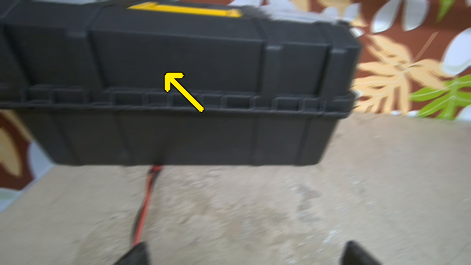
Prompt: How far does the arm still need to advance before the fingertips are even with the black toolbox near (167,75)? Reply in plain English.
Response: Still 15.2 cm.

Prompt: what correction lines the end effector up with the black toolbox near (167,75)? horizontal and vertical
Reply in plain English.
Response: Roughly 8.5 cm to the left and 5.3 cm up.

